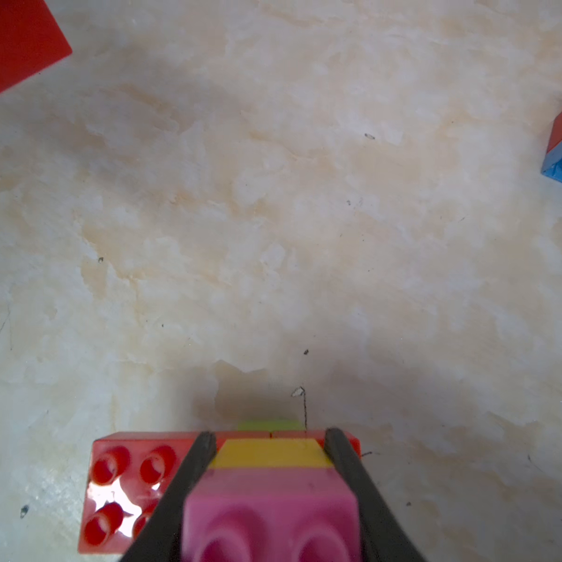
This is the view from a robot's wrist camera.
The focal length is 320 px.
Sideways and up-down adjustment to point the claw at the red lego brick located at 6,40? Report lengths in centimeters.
Left: 8.7 centimetres; up: 10.5 centimetres
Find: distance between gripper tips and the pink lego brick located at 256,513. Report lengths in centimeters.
4.0 centimetres
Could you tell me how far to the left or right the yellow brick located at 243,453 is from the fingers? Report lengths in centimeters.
Left: 0.8 centimetres
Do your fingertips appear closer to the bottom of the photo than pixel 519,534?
No
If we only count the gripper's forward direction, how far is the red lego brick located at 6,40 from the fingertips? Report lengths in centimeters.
6.0 centimetres
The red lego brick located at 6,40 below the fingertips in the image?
No
